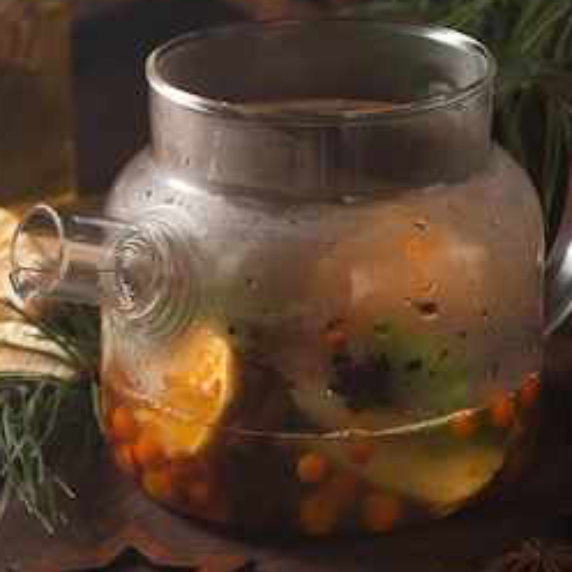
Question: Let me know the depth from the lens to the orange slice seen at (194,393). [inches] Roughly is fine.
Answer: 31 in

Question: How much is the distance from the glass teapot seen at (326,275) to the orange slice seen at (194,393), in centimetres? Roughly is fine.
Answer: 5 cm

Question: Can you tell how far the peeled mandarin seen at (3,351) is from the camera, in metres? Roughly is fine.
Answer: 0.88 m

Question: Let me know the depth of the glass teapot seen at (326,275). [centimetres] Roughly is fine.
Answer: 78 cm

